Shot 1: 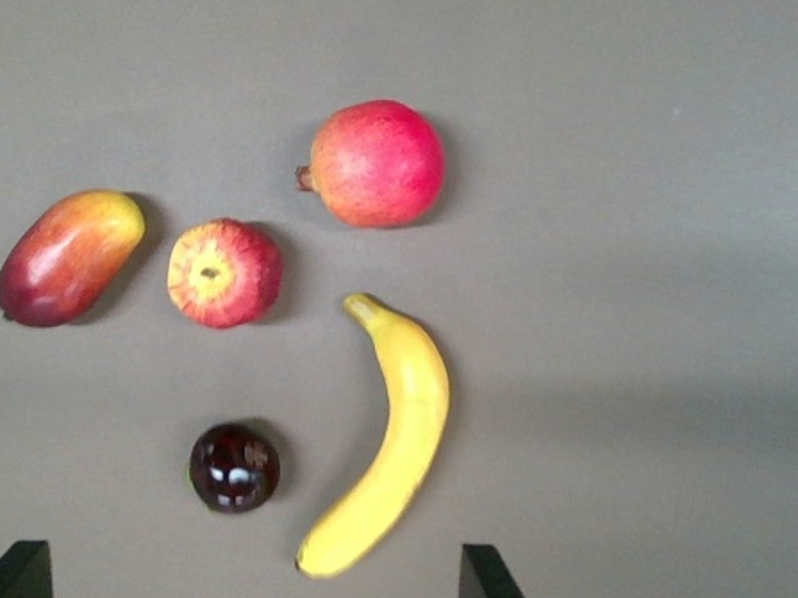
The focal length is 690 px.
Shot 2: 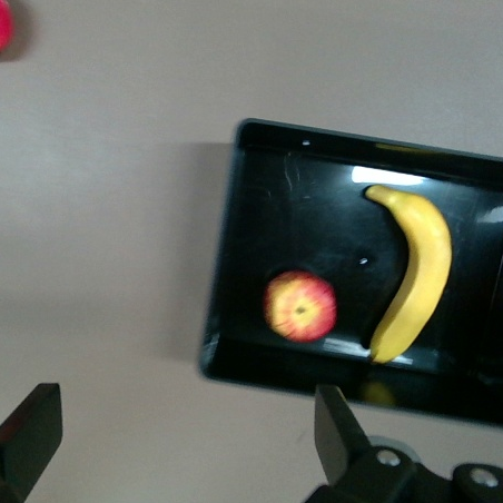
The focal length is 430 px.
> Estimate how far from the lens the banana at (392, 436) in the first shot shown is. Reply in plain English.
Close to 43.0 cm.
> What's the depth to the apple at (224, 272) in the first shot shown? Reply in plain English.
The apple at (224, 272) in the first shot shown sits about 41.0 cm away.
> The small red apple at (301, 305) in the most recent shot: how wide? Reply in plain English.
7.1 cm wide.
